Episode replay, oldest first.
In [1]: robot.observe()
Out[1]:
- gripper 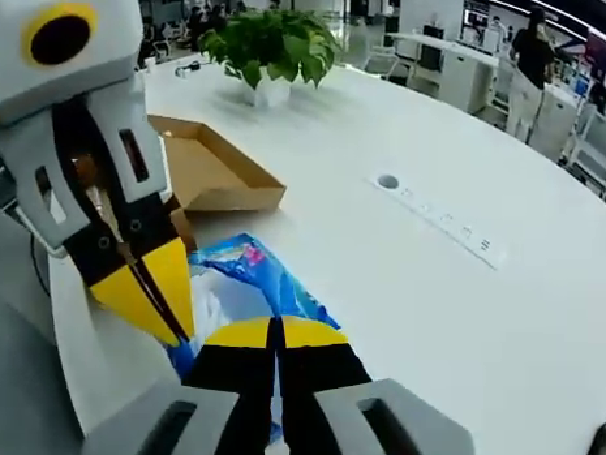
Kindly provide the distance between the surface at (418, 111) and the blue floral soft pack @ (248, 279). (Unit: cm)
80
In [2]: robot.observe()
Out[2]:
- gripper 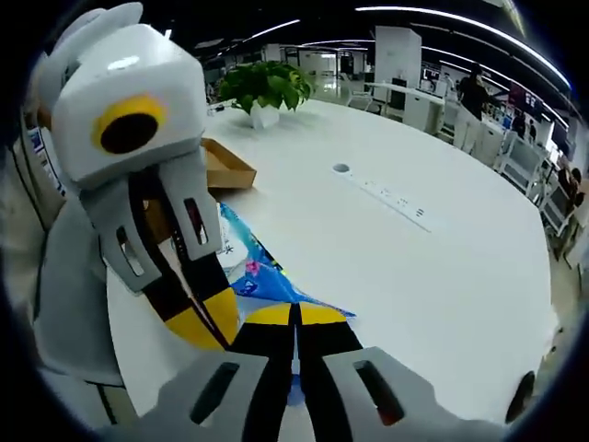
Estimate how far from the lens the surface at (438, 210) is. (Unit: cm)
33
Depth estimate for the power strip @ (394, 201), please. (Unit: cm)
36
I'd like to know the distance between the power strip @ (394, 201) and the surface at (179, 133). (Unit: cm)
38
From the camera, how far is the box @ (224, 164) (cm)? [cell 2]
49
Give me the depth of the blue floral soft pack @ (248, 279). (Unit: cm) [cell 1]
15
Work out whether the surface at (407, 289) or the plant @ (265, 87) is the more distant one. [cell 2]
plant @ (265, 87)
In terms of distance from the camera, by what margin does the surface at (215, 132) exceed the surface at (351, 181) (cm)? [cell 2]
35
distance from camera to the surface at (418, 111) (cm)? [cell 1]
74
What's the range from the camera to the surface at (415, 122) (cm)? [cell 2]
224
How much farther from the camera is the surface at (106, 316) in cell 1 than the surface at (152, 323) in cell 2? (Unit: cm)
8
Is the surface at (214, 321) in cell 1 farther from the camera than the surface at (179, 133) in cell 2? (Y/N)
Y
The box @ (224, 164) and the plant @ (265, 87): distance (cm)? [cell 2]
33
